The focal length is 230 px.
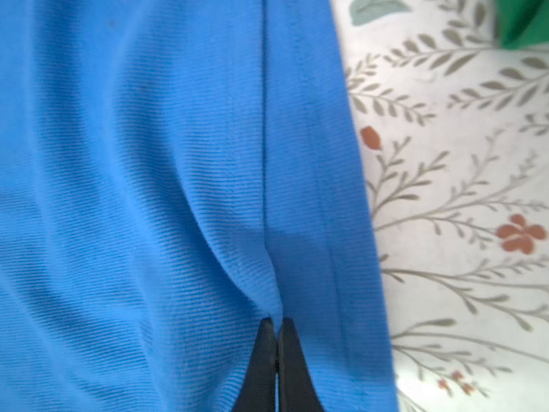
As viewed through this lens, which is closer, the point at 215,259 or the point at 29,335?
the point at 215,259

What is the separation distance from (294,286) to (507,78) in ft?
0.36

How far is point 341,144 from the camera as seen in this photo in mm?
94

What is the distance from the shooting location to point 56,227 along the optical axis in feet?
0.36

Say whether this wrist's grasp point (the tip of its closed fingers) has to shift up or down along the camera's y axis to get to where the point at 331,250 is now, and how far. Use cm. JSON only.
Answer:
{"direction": "up", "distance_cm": 3.1}

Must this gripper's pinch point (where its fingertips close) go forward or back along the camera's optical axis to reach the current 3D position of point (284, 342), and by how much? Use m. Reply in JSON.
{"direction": "back", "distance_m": 0.018}

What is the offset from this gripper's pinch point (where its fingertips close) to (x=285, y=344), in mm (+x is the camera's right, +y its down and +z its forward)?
(3, -5, -18)

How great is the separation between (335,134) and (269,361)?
0.08 m

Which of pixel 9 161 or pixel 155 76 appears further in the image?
pixel 9 161

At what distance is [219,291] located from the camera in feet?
0.33

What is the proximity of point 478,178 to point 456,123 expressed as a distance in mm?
21

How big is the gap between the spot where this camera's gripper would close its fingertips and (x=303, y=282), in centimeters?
2.2

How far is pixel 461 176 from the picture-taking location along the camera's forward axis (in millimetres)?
87

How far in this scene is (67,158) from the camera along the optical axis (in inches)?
4.24

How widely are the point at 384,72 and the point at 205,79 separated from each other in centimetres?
7.4

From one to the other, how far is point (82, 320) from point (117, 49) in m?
0.12

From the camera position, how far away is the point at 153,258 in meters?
0.10

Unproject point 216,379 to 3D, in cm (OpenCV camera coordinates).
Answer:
(-2.5, 7.1, 10.2)

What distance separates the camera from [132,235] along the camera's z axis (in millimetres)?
106

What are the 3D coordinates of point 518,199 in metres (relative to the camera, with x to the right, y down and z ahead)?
(0.091, -0.002, 0.084)

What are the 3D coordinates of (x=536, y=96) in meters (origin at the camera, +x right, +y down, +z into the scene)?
(0.095, -0.037, 0.081)

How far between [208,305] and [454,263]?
100 mm

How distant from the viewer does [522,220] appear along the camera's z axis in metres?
0.08

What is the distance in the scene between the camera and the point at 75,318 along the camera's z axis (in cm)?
11.5
